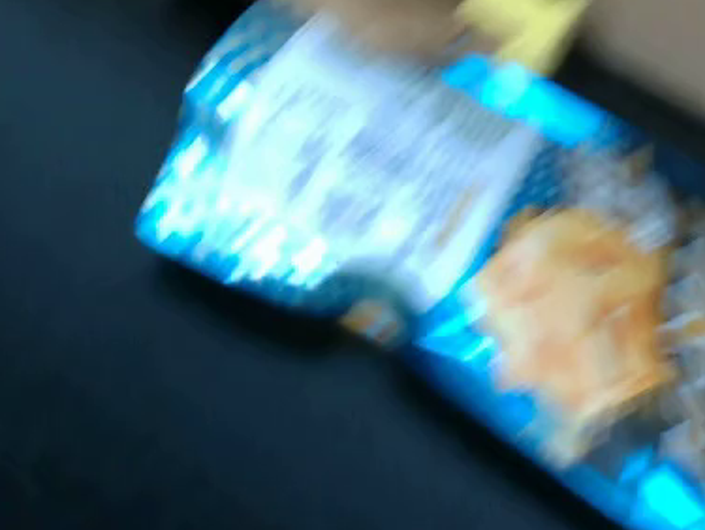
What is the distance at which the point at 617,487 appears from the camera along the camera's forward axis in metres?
0.354

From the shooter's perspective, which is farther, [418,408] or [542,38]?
[542,38]

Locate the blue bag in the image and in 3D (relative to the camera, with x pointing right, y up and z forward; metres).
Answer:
(501,254), at (0.048, 0.003, 0.365)

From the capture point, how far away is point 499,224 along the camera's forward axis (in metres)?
0.369

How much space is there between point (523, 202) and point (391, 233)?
0.152 feet

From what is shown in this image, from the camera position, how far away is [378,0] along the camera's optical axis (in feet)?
1.331

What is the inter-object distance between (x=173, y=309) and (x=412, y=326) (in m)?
0.083

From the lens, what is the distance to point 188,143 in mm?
387

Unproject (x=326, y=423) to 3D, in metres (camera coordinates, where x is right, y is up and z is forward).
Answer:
(-0.009, -0.053, 0.376)

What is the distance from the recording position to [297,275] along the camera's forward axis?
14.62 inches

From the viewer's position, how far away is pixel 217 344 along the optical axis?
0.384 meters

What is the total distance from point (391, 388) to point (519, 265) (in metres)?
0.061

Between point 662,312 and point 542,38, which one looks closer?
point 662,312

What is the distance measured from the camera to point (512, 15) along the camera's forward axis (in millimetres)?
434

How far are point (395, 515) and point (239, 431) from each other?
58 mm

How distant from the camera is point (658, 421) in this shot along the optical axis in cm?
36.0

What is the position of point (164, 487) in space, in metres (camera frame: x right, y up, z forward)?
(-0.060, -0.071, 0.359)
